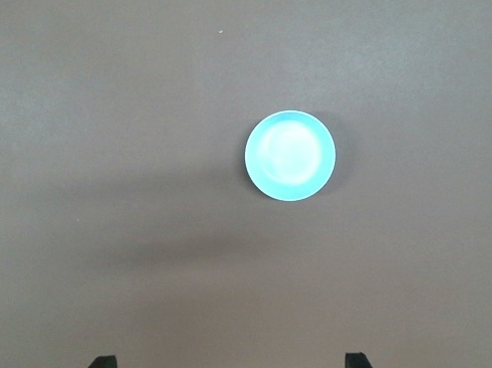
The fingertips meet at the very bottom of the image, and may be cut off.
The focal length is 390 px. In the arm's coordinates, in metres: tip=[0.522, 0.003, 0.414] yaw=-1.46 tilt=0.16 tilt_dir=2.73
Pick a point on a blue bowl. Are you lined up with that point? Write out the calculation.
Blue bowl: at (289, 146)
Spot straight below the gripper: (269, 191)
Error right in the picture ≈ 0.027 m
Error up in the picture ≈ 0.061 m
Picture right, in the arm's axes = (cos(yaw), sin(yaw)) = (cos(-1.46), sin(-1.46)) = (0.111, -0.994)
Picture up, in the arm's axes = (-sin(yaw), cos(yaw)) = (0.994, 0.111)
Move = error right · picture right + error up · picture up = 0.027 · (0.111, -0.994) + 0.061 · (0.994, 0.111) = (0.064, -0.020) m
Target = tip + move = (0.522, 0.003) + (0.064, -0.020) = (0.586, -0.017) m
Length of the move = √(0.064² + (-0.020)²) = 0.067 m
Lined up (within 0.02 m)? 0.067 ≥ 0.02, so no
